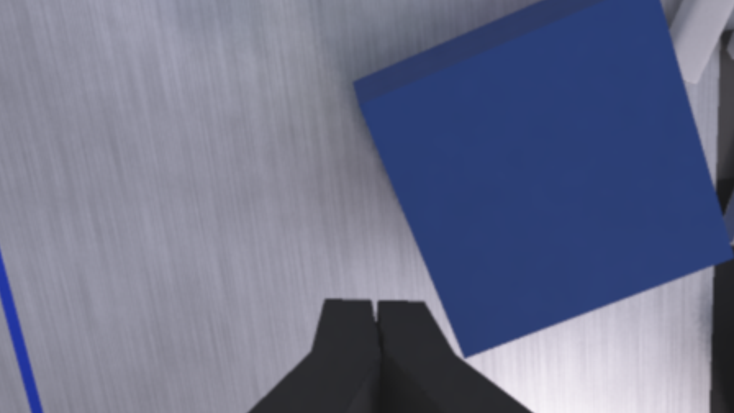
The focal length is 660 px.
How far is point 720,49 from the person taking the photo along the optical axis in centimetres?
16.8

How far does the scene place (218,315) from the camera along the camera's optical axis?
180mm

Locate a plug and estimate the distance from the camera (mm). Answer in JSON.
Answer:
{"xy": [703, 18], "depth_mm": 159}

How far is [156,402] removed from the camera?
0.187 meters

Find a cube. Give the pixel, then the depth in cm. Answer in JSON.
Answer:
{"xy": [548, 163], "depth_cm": 11.9}

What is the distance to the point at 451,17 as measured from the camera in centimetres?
16.3

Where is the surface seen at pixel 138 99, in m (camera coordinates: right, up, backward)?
(-0.058, 0.027, -0.164)

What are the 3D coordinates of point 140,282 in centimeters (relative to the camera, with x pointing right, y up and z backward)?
(-6.2, -2.1, -17.7)

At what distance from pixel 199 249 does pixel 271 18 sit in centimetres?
6.3

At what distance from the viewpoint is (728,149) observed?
0.174m

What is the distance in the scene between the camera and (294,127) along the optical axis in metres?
0.168

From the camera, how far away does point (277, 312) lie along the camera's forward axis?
0.181 metres

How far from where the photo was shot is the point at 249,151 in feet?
0.554
